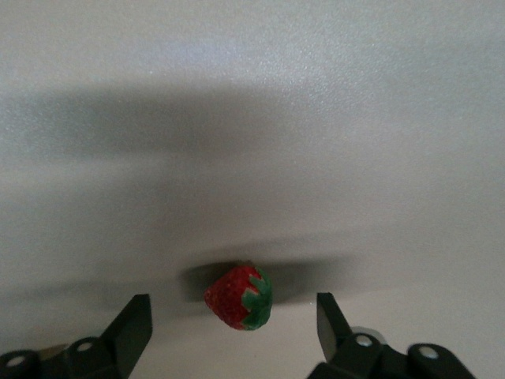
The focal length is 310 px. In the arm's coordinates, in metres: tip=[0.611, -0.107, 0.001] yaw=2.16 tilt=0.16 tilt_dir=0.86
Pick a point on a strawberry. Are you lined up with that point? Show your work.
Strawberry: pixel (238, 297)
Spot straight below the gripper: (234, 301)
Error right in the picture ≈ 0.003 m
Error up in the picture ≈ 0.013 m
Picture right, in the arm's axes = (cos(yaw), sin(yaw)) = (cos(2.16), sin(2.16)) = (-0.556, 0.831)
Picture up, in the arm's axes = (-sin(yaw), cos(yaw)) = (-0.831, -0.556)
Move = error right × picture right + error up × picture up = 0.003 × (-0.556, 0.831) + 0.013 × (-0.831, -0.556) = (-0.012, -0.005) m
Goal = tip + move = (0.611, -0.107) + (-0.012, -0.005) = (0.599, -0.112) m
Distance to move = √((-0.012)² + (-0.005)²) = 0.013 m
Lined up (within 0.02 m)? 0.013 < 0.02, so yes
